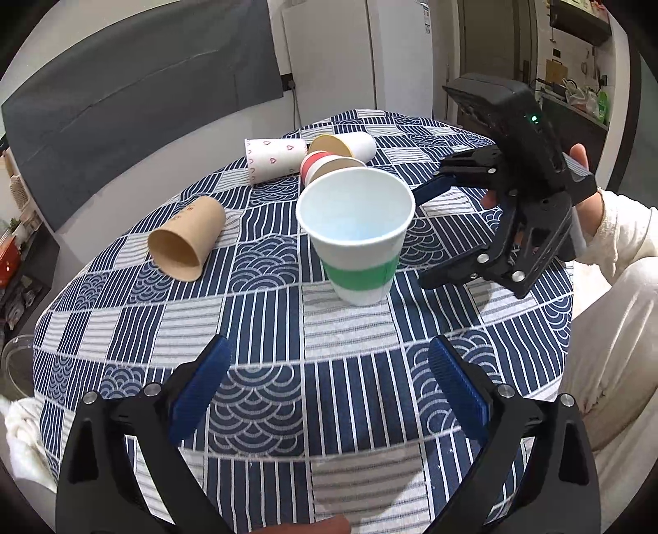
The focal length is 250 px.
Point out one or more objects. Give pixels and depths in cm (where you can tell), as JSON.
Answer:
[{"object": "red cup", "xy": [315, 160]}, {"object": "green cup", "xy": [356, 234]}, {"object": "cloth", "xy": [263, 329], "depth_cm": 20.0}]

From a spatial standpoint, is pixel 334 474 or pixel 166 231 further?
pixel 166 231

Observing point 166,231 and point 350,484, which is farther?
point 166,231

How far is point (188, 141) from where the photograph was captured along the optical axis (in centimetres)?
79.3

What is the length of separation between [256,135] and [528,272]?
1168 mm

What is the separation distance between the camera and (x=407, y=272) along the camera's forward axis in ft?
0.74

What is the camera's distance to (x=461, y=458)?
113 mm

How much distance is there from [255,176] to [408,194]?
26.0 cm

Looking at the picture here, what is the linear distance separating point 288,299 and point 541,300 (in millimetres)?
246

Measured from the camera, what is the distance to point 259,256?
10.15 inches

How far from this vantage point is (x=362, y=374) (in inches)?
6.58

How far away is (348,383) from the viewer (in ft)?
0.54

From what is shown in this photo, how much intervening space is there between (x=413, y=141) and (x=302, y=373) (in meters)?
0.47

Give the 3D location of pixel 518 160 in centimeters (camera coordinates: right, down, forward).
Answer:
(13.3, -7.5, 12.8)

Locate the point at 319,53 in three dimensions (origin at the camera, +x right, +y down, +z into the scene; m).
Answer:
(-0.036, -0.893, 0.773)

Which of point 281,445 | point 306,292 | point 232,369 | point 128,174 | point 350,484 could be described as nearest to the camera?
point 350,484

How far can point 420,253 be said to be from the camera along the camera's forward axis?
0.24 metres

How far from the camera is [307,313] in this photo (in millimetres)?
206
